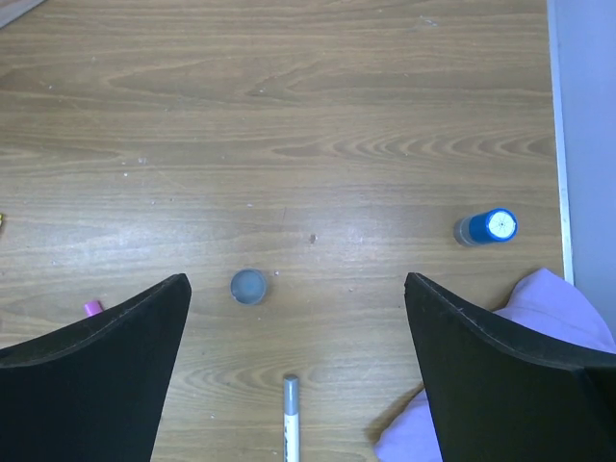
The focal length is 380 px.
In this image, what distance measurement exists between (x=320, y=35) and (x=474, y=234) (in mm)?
244

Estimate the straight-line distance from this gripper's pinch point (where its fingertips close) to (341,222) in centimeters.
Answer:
21.5

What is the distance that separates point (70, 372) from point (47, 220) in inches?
13.18

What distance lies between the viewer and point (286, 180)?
36.1 centimetres

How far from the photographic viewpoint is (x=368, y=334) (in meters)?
0.350

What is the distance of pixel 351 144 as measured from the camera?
1.205ft

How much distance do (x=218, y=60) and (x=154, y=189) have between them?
0.141 m

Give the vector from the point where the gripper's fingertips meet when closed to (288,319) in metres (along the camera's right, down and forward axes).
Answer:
(-0.015, 0.060, 0.199)

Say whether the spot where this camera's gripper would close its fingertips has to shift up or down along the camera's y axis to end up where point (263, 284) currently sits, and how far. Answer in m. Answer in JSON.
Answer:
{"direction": "down", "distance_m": 0.027}

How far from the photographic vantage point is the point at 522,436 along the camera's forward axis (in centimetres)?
6.8

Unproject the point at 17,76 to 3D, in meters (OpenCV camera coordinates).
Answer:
(-0.281, -0.150, 0.359)

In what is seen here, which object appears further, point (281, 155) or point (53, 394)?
point (281, 155)

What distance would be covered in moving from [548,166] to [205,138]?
0.340m

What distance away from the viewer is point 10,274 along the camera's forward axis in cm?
34.0

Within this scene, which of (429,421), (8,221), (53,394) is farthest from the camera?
(8,221)

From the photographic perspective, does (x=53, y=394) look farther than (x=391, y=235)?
No

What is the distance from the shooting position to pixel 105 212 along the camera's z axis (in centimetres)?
35.0

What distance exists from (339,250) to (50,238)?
26.8cm

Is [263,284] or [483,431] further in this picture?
[263,284]

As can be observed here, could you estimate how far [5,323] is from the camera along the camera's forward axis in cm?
33.6

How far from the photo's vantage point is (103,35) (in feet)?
1.203

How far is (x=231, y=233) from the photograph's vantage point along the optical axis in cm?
35.4

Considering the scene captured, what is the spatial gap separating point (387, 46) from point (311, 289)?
0.254 meters

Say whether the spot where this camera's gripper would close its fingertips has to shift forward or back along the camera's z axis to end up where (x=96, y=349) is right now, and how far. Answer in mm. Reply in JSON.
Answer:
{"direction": "back", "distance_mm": 63}

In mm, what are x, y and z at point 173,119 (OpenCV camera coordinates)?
(-132, -109, 362)

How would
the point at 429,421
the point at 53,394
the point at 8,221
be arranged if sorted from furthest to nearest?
1. the point at 8,221
2. the point at 429,421
3. the point at 53,394

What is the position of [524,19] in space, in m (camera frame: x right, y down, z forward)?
(0.222, -0.222, 0.389)
